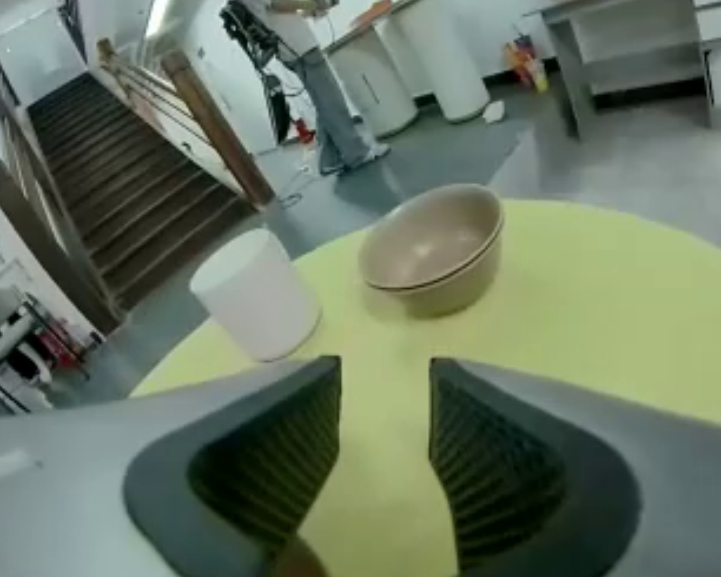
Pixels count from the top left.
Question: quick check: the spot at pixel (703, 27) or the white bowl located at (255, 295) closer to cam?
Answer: white bowl located at (255, 295)

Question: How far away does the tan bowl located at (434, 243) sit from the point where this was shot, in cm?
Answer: 30

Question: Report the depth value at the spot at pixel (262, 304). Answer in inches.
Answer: 12

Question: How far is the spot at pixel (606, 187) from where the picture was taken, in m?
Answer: 1.19

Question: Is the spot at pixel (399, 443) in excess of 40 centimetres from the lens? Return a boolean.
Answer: false

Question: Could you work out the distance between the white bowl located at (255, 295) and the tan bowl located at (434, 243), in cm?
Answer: 16

